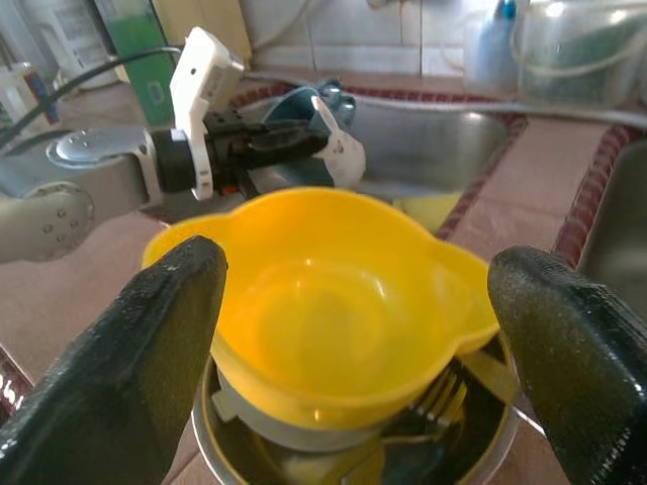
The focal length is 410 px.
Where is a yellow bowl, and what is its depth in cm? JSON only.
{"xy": [349, 305], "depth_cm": 19.8}
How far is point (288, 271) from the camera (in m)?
0.204
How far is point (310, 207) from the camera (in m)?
0.198
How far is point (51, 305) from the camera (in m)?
0.289
